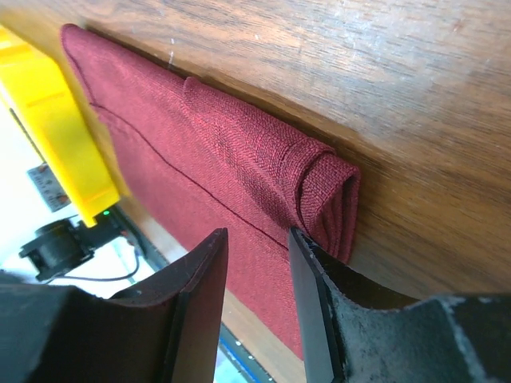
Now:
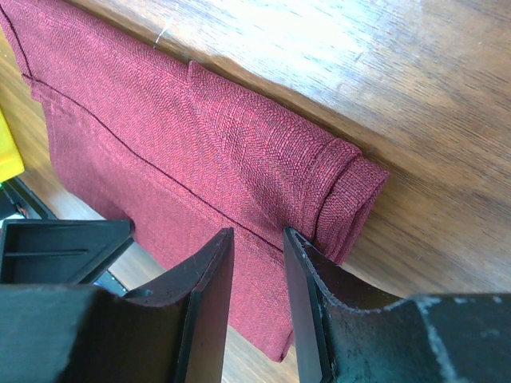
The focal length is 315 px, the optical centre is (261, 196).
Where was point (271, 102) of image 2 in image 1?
[249, 107]
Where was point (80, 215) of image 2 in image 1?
[160, 235]
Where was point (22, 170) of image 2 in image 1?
[119, 198]
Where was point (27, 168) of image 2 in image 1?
[122, 197]
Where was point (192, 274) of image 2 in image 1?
on the gripper
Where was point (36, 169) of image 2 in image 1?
[127, 197]
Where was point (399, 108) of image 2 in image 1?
[345, 91]
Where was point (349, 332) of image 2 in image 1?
on the gripper
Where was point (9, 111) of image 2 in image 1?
[103, 151]
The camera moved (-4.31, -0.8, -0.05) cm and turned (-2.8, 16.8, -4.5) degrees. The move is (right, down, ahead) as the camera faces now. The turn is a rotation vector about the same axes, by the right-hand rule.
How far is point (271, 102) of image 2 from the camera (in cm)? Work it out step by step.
Match in image 1: (249, 107)
Lens distortion: small
With the camera's turn undone = (249, 107) rotated by (2.8, -16.8, 4.5) degrees = (160, 80)
Parallax in x = 160 - 271 = -111 px
Pixels from centre = 160 - 261 = -101 px
Depth = (focal length * move right - pixels from centre * move ahead) / parallax = (315 * (-4.31) - (-101) * (-0.05)) / (-111) = (-1357.65 - 5.05) / (-111) = -1362.7 / (-111) = 12.3 cm
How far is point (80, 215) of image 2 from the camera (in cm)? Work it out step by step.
Match in image 1: (160, 235)
Lens distortion: small
With the camera's turn undone = (160, 235) rotated by (2.8, -16.8, 4.5) degrees = (42, 211)
Parallax in x = 42 - 80 = -38 px
Pixels from centre = 42 - 261 = -219 px
Depth = (focal length * move right - pixels from centre * move ahead) / parallax = (315 * (-4.31) - (-219) * (-0.05)) / (-38) = (-1357.65 - 10.95) / (-38) = -1368.6 / (-38) = 36.0 cm
